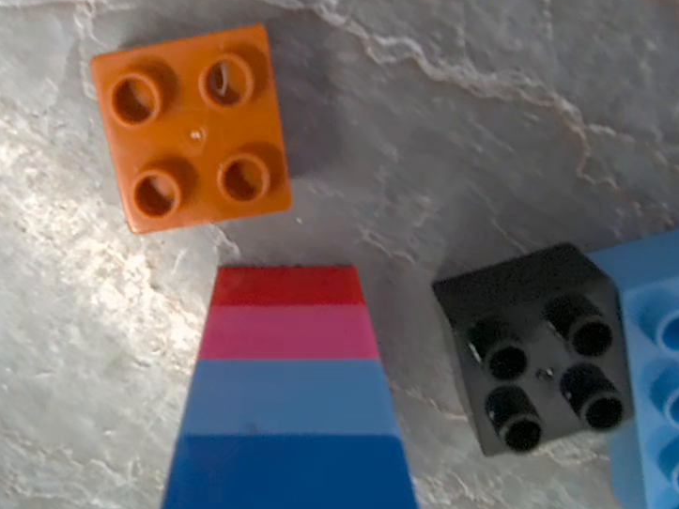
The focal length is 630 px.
If I'm looking through this camera, how far away is the black square @ x=532, y=351 (centimeters)? Spell it out. thirteen centimetres
Would a ruler show the orange square @ x=192, y=127 as wider than 2 centimetres? yes
depth from camera for the orange square @ x=192, y=127
Use centimeters. Spell it out. eleven centimetres
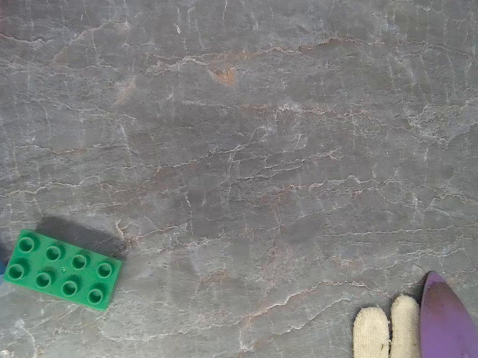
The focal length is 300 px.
If I'm looking through this camera, how far away is the green oblong brick @ x=62, y=270 (centimeters)? Spell it out. nineteen centimetres
